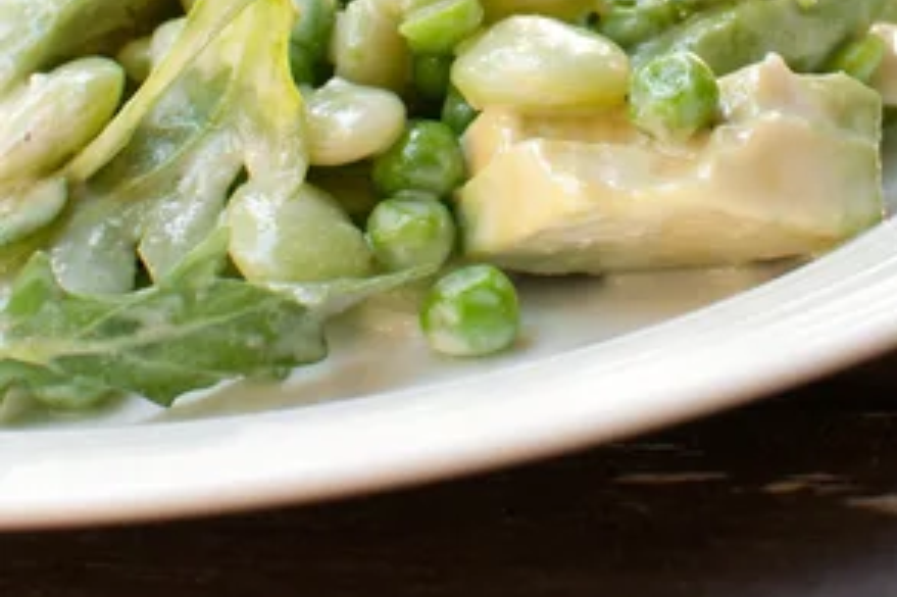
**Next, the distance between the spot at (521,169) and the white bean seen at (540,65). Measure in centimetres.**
1.2 cm

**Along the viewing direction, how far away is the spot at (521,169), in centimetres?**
40.4 cm

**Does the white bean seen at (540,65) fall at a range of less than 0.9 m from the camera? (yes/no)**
Yes

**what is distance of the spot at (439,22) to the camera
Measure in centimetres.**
41.8 cm

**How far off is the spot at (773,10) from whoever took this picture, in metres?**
0.430 m

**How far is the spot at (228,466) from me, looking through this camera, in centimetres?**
36.3 cm

